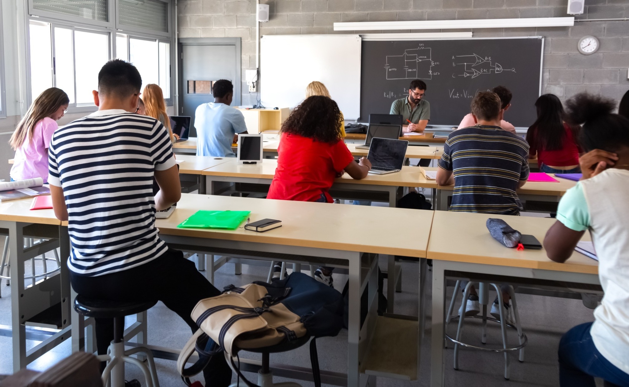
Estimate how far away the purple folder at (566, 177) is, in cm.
329.7
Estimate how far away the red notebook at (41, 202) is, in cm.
232.4
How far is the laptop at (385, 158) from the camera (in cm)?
356.4
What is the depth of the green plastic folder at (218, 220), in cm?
204.7
